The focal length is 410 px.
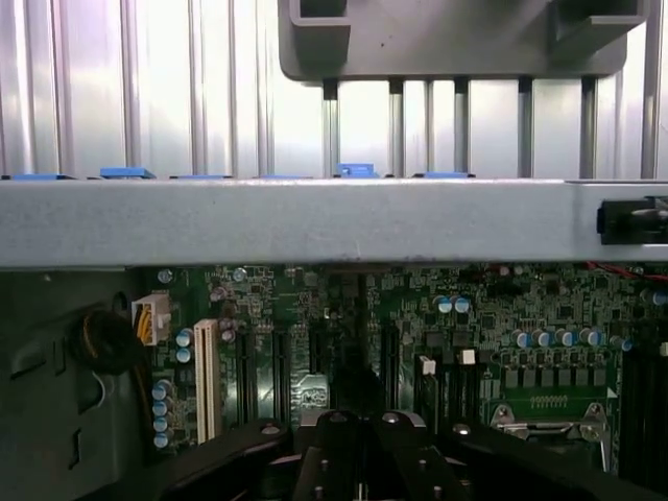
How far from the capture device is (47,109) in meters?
0.24

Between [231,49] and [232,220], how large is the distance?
0.20 m

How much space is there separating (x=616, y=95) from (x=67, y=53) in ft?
1.08

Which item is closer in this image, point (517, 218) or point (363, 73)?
point (517, 218)

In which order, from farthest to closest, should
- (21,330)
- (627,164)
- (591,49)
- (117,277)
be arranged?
(627,164), (591,49), (117,277), (21,330)

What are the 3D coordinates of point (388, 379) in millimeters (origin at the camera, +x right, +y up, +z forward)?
(31, -69, 230)

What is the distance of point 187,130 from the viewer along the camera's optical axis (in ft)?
0.79

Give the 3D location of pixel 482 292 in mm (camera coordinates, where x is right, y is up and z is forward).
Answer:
(86, -21, 235)

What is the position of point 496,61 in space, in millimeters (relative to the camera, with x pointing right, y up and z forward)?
(97, 116, 242)

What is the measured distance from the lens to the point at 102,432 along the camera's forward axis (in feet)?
0.64

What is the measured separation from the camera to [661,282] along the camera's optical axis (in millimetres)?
238

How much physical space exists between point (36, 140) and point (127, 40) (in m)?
0.08

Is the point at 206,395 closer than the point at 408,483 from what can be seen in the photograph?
No

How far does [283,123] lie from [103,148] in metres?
0.11

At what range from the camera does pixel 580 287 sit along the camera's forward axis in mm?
237

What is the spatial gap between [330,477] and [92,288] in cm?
15.7

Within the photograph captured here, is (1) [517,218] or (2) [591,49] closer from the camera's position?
(1) [517,218]

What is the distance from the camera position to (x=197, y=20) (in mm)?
239

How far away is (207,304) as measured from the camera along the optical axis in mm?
231

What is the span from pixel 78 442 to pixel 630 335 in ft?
0.96

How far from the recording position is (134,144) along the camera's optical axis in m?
0.24

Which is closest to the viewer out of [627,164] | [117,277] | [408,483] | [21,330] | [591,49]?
[408,483]

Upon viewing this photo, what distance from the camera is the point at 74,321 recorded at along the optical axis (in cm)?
17.5
